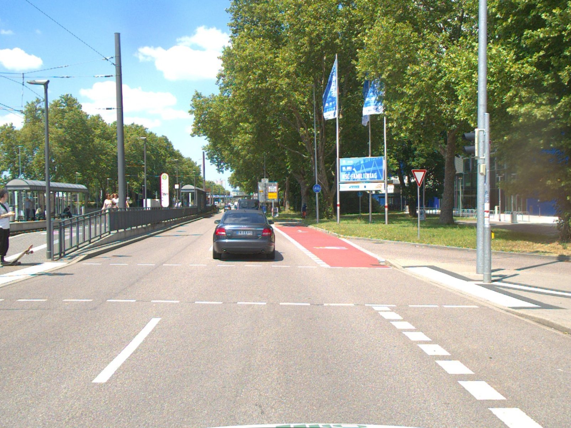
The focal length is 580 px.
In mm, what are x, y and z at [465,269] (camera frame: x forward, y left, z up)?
(14414, -4501, -1336)

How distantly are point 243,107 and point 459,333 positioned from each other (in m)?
36.3

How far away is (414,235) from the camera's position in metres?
26.5

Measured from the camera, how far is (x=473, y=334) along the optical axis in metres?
7.09

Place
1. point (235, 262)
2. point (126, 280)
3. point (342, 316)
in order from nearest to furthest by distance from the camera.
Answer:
point (342, 316)
point (126, 280)
point (235, 262)

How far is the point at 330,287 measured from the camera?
1117 cm

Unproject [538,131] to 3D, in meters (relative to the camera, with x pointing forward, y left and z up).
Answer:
(21.86, -9.63, 3.01)

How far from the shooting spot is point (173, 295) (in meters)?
9.80

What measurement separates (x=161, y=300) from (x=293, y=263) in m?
6.78

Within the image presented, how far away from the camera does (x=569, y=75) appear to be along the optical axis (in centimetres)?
1939

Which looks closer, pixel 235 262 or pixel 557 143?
pixel 235 262

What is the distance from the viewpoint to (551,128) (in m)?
21.8

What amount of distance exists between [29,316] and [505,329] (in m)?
6.32

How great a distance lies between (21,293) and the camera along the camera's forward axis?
9850 mm

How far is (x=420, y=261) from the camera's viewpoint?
16.4 m

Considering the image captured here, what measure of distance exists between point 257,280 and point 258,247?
3881 mm

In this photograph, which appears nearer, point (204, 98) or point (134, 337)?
point (134, 337)

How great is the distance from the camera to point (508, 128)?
22.0 m

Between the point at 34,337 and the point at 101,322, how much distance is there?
39.7 inches

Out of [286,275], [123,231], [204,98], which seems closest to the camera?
[286,275]

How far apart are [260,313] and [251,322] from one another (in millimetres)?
669

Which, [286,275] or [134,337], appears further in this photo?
[286,275]

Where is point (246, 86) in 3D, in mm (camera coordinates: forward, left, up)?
(42880, 2874, 9071)
